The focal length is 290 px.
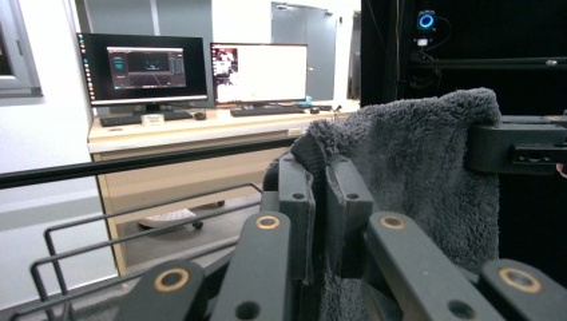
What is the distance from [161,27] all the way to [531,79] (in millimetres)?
1870

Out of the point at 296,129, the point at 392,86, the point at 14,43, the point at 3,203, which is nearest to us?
the point at 14,43

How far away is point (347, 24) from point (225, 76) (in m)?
4.675

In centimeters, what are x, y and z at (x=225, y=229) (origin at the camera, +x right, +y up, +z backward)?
(-37.9, -44.3, -187.6)

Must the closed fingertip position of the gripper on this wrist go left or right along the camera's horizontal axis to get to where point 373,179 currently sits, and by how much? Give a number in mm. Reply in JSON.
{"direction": "right", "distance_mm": 31}

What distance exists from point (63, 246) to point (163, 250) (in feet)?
1.758

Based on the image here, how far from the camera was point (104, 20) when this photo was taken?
5.248 feet

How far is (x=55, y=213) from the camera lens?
116.7 centimetres

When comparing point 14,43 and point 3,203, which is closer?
point 14,43

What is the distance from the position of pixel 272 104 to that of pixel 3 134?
4.319ft

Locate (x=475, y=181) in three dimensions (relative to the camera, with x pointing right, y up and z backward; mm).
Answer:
(103, -11, -155)

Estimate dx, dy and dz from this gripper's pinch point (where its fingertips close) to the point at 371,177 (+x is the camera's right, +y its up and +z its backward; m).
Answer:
(0.029, 0.000, -0.015)

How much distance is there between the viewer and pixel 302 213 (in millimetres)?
79

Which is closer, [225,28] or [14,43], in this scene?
[14,43]

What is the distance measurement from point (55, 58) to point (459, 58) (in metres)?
1.668

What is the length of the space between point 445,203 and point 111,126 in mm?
1513

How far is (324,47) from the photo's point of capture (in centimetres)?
547.6

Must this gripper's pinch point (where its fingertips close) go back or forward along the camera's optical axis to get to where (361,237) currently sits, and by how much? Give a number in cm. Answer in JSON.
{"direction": "back", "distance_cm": 3.5}

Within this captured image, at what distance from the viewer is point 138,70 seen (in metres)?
1.551

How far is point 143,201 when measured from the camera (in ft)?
4.490

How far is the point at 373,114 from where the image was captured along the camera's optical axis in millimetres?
132

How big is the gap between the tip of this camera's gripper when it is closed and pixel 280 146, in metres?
1.173

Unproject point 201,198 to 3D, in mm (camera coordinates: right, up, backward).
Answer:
(-428, -196, -1501)

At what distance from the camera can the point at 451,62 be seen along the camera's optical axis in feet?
4.360

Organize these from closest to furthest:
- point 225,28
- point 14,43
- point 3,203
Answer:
point 14,43 < point 3,203 < point 225,28

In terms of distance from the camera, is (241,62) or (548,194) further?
(241,62)

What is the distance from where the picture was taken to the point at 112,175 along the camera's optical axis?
1.275 meters
